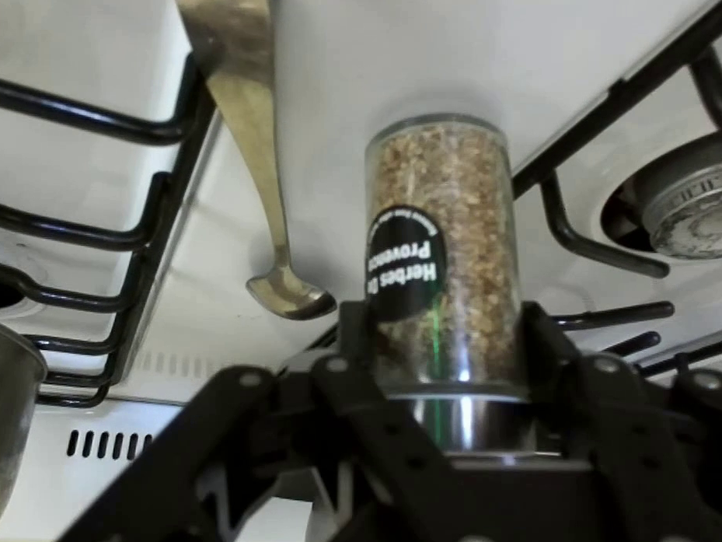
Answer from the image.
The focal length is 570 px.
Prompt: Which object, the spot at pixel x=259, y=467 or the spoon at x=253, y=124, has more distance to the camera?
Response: spoon at x=253, y=124

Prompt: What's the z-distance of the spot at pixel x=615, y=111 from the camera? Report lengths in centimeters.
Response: 18.0

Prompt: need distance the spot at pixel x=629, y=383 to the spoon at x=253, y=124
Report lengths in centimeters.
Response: 11.7

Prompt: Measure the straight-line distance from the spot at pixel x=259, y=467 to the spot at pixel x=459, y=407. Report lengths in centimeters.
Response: 5.2

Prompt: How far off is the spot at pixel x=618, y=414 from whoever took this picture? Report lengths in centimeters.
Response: 10.3

